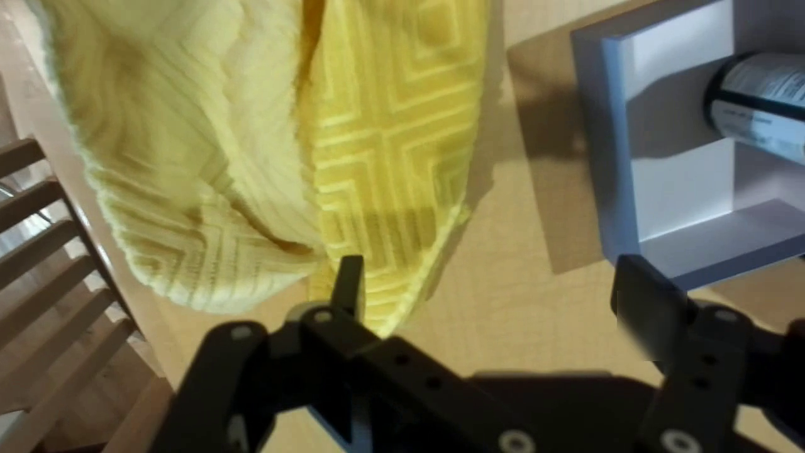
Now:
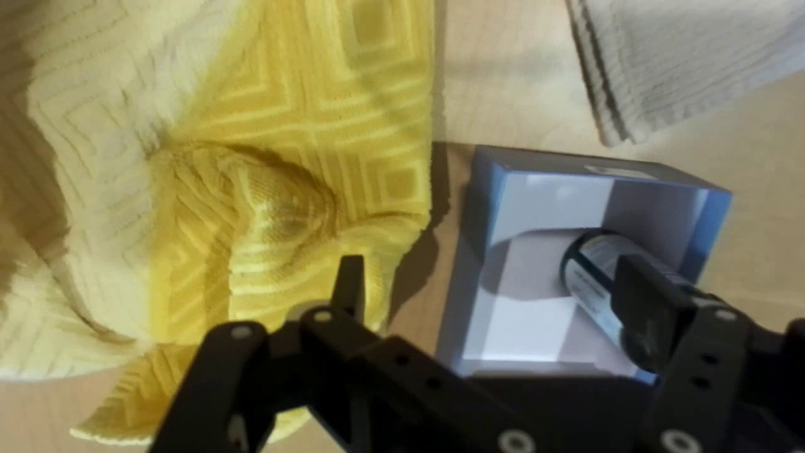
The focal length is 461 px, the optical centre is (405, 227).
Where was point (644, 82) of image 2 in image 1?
out of view
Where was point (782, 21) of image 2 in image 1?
out of view
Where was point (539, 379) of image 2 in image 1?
on the gripper
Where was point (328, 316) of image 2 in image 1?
on the gripper
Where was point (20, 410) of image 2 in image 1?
hidden
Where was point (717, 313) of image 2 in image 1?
on the gripper
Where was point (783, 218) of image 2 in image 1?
out of view
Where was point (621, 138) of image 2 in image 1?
out of view
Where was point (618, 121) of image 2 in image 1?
out of view
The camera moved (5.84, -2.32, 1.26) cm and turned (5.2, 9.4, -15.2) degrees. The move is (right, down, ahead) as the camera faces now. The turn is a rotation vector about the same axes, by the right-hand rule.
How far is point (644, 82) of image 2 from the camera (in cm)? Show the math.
Match in image 1: out of view, so can't triangulate
Depth ≈ 25.8 cm
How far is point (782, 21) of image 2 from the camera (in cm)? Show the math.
Match in image 1: out of view, so can't triangulate
Depth ≈ 25.3 cm
